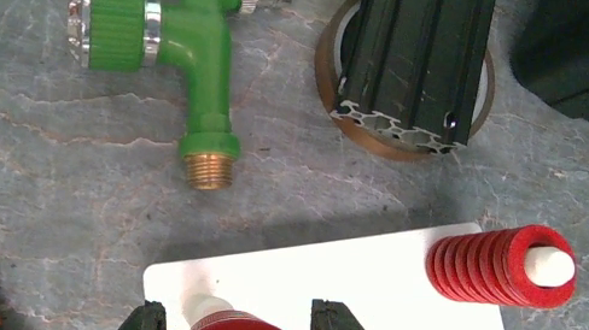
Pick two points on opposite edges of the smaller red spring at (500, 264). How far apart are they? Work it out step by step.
Physical size ≈ 2.9 cm
Edges: (500, 230), (500, 305)
Size in pixels = 305 - 230 = 75 px
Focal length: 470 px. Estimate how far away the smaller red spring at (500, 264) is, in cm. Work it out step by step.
Depth = focal length * physical size / size in pixels = 470 * 2.9 / 75 = 18.2 cm
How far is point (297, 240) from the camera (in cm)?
22.5
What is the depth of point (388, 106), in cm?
20.9
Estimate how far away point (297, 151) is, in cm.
23.6
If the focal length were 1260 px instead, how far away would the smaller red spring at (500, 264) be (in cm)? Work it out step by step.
Depth = focal length * physical size / size in pixels = 1260 * 2.9 / 75 = 48.7 cm
